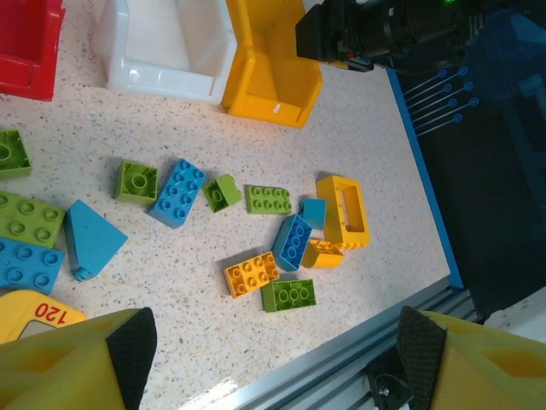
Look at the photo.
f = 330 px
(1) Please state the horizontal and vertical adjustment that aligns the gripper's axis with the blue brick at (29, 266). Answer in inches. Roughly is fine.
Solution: left by 7 inches, down by 3 inches
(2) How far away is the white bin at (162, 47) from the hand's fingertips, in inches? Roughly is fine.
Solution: 15 inches
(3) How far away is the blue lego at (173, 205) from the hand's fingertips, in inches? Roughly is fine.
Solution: 10 inches
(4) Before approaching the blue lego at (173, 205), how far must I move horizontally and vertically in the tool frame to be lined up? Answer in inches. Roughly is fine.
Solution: left by 4 inches, down by 3 inches
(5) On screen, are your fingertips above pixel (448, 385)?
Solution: yes
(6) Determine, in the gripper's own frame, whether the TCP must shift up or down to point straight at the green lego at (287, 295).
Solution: down
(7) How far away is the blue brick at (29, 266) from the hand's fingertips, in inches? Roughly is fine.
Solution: 9 inches
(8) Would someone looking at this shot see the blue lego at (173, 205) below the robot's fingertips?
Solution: no
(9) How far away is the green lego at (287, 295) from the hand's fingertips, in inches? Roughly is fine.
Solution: 11 inches
